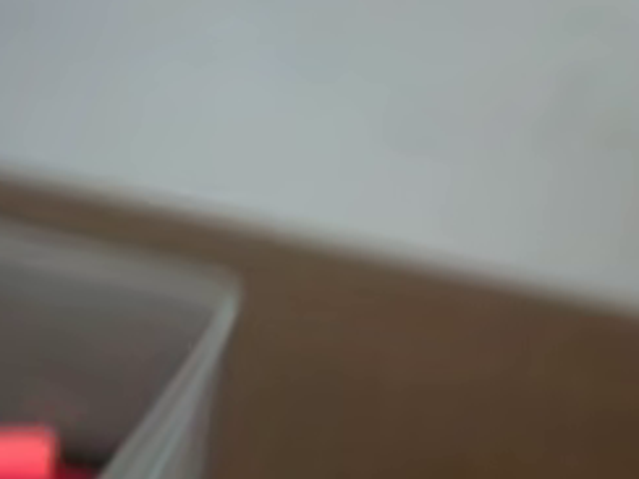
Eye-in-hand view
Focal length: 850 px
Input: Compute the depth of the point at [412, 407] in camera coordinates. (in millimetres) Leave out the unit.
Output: 448
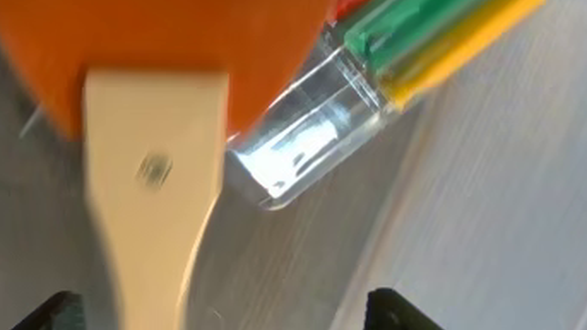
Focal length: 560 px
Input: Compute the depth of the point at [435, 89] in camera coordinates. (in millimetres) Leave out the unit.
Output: 205
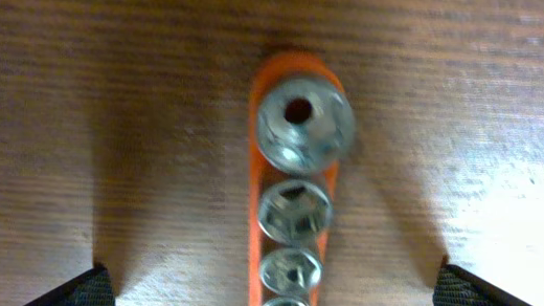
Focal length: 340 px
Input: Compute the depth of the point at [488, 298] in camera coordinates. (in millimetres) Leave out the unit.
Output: 71
